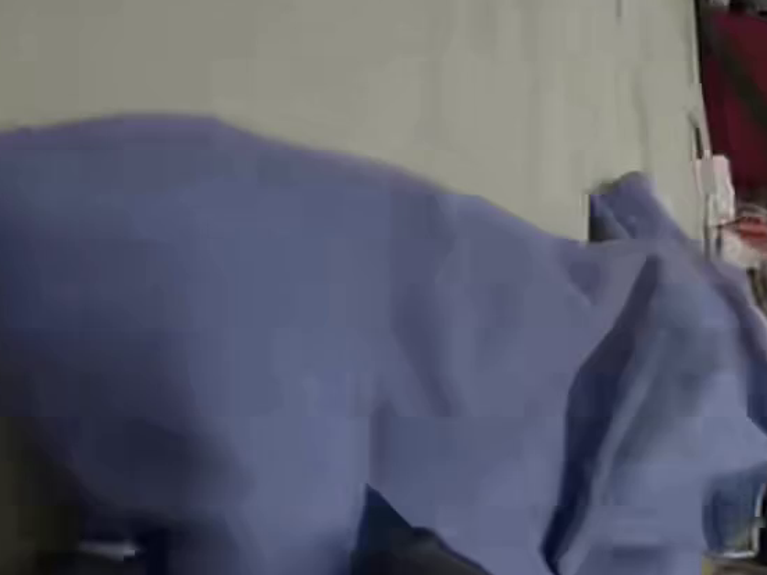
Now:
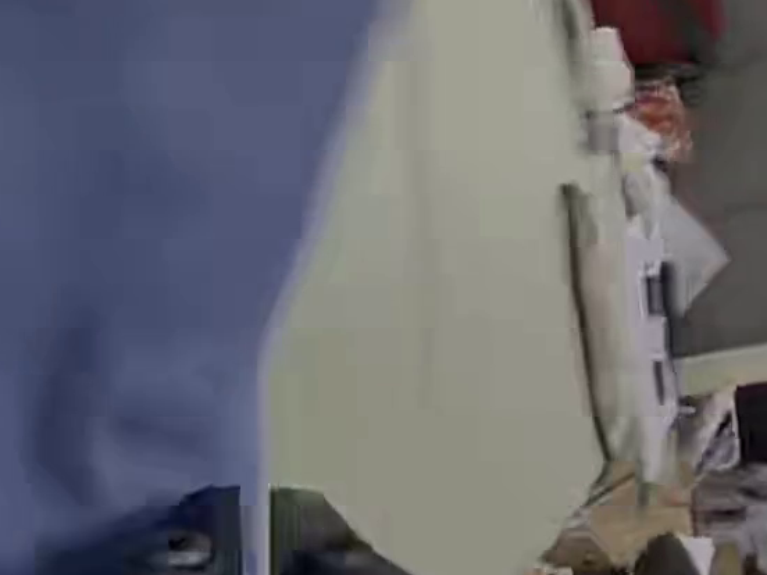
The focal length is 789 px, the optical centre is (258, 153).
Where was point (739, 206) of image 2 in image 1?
out of view
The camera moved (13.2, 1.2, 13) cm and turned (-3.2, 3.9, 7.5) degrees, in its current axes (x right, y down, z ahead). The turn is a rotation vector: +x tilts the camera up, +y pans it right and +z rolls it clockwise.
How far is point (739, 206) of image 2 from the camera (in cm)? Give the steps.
Same point in image 1: out of view, so can't triangulate
Depth ≈ 78.4 cm
